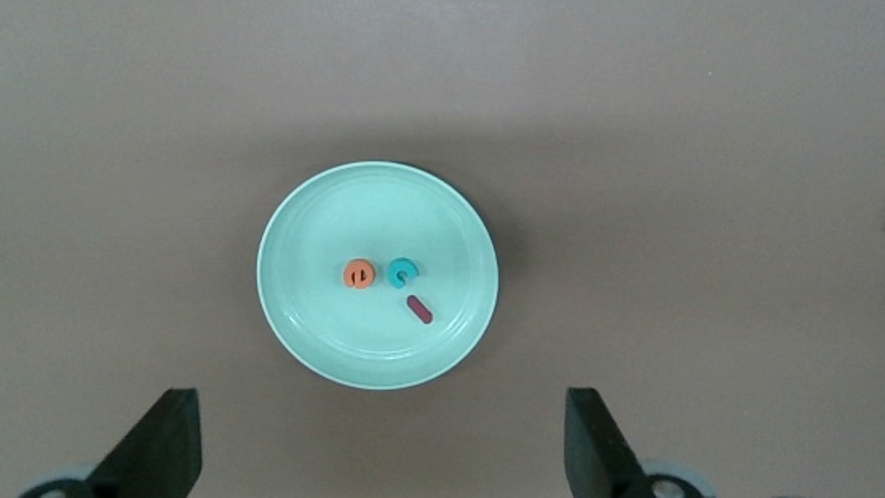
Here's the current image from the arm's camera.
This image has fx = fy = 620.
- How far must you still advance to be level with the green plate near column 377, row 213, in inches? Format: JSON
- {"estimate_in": 13.8}
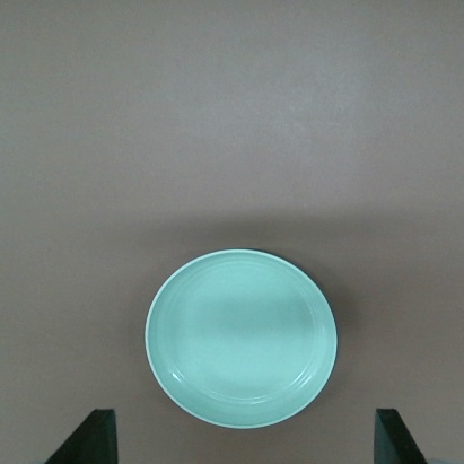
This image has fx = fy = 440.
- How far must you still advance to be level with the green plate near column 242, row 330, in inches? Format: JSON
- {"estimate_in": 11.8}
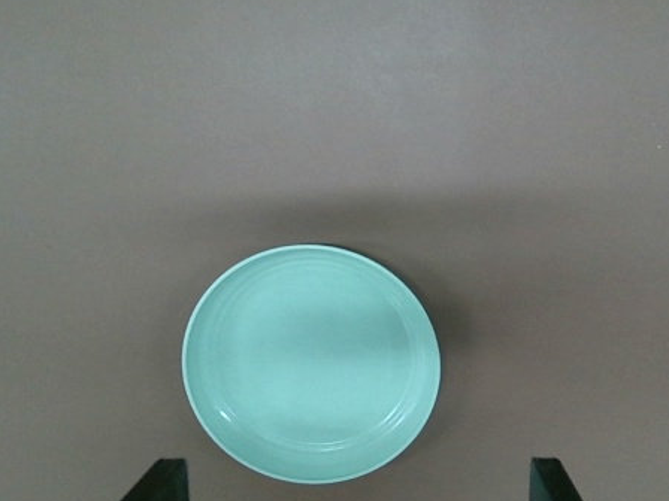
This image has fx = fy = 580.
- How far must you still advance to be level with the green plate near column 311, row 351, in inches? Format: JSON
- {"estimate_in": 11.5}
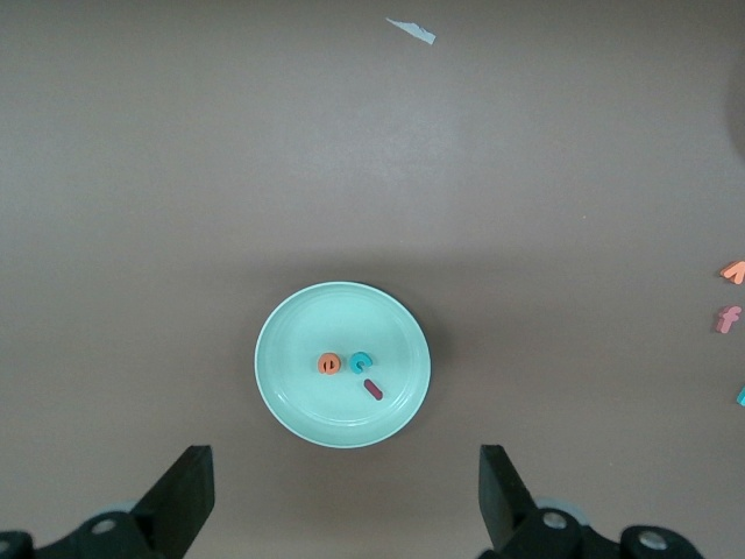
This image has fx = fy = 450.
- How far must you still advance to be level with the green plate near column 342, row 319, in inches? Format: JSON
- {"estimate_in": 13.8}
